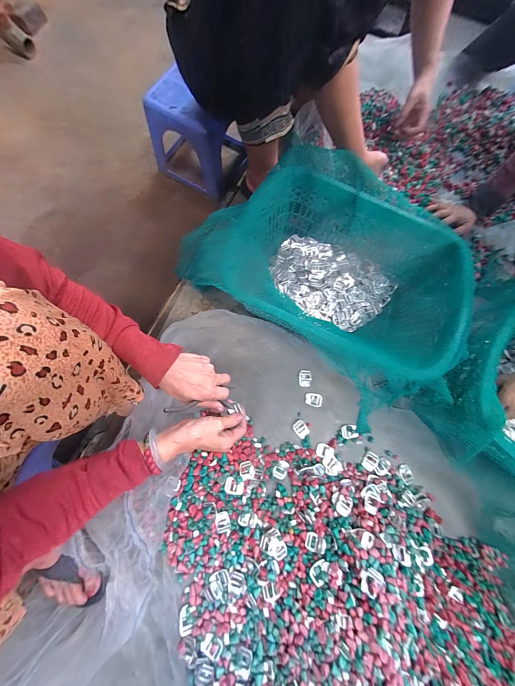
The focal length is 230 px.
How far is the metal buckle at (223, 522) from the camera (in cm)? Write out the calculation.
Edges: (223, 511), (222, 533)
Actual size ≈ 4.6 cm
Apparent size = sqrt((223 - 222)^2 + (533 - 511)^2) = 22 px
Depth = focal length * actual size / apparent size = 230 * 4.6 / 22 = 48.1 cm
